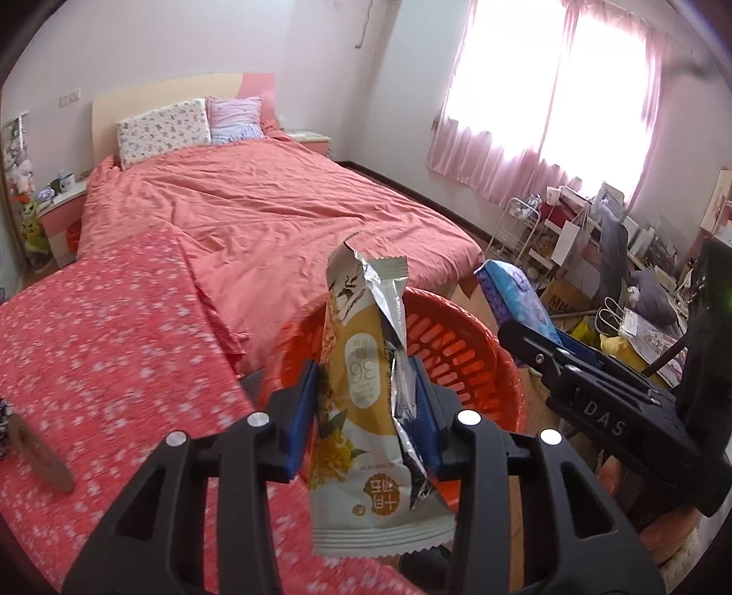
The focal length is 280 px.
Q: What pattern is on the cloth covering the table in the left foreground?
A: A pale floral pattern
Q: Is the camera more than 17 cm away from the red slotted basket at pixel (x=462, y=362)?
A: Yes
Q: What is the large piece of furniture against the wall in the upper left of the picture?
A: It is a bed with pink bedding.
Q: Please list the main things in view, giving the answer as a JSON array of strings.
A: ["gripper", "foil packet", "basket", "table", "tablecloth", "bed", "pillows", "bedside tables", "window", "curtains", "cluttered desk"]
